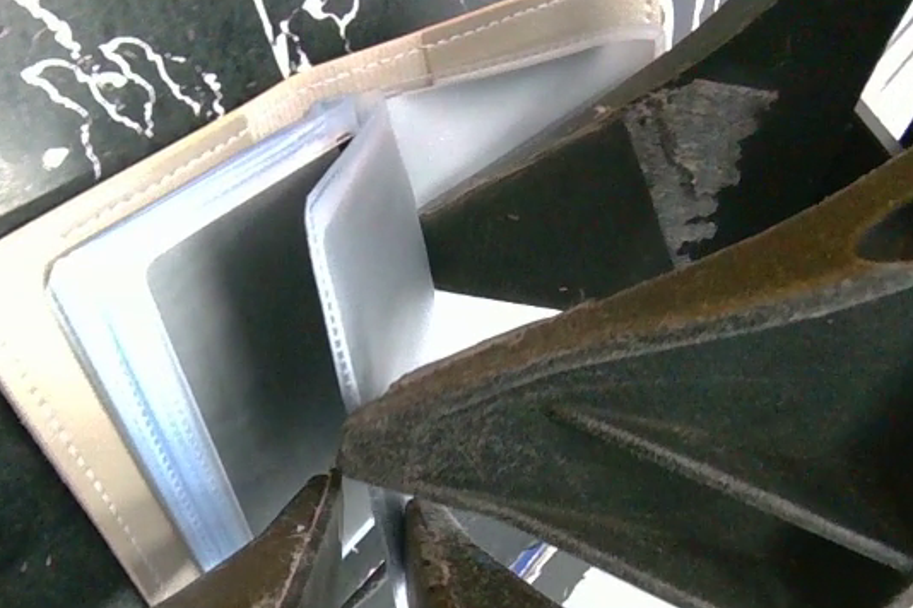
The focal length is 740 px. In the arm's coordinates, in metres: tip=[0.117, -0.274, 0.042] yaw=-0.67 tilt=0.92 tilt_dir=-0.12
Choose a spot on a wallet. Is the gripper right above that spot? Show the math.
Wallet: pixel (209, 306)
Spot straight below the gripper: (279, 452)
Gap right in the image ≈ -0.015 m
Gap up in the image ≈ 0.038 m
Image right, in the arm's axes = (cos(yaw), sin(yaw)) = (cos(-0.67), sin(-0.67)) = (0.784, -0.621)
Image up, in the arm's axes = (-sin(yaw), cos(yaw)) = (0.621, 0.784)
Move = gap right × image right + gap up × image up = -0.015 × (0.784, -0.621) + 0.038 × (0.621, 0.784) = (0.012, 0.039) m
Target = tip + move = (0.117, -0.274) + (0.012, 0.039) = (0.129, -0.235) m
Length of the move = √(0.012² + 0.039²) = 0.041 m
Lined up (within 0.02 m)? 0.041 ≥ 0.02, so no
